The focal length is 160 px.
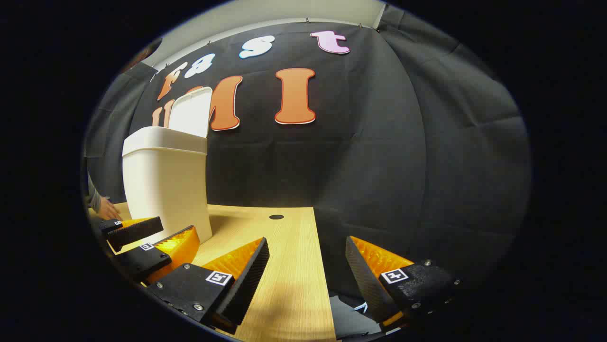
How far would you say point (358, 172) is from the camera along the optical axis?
1.842 ft

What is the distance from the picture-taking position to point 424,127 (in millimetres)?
397

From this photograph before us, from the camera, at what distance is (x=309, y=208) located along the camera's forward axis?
0.632 metres

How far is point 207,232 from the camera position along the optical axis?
0.963 ft

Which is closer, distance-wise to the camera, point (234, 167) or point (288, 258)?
point (288, 258)

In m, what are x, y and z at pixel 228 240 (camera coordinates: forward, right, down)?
(0.305, -0.185, 0.181)

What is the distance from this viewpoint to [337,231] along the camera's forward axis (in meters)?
0.611

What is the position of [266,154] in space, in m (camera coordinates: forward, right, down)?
(0.599, -0.153, -0.095)

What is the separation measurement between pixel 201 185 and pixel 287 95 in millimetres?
494

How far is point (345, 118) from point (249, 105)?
40.5 centimetres

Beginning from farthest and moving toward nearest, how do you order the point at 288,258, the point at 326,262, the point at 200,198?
1. the point at 326,262
2. the point at 200,198
3. the point at 288,258

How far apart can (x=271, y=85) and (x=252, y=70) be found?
5.92 inches

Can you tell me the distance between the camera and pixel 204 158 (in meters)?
0.305

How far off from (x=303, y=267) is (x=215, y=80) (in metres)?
0.890

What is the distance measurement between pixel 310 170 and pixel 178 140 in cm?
48.6

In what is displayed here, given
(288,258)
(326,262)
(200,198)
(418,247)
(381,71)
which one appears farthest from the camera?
(326,262)

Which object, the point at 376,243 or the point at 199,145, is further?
the point at 376,243

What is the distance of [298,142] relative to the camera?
1.923ft

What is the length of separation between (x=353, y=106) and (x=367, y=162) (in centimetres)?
26.7

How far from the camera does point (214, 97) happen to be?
531mm

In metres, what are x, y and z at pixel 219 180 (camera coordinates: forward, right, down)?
(0.631, -0.394, 0.029)

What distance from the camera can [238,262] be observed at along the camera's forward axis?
0.091 m

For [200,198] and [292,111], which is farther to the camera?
[292,111]
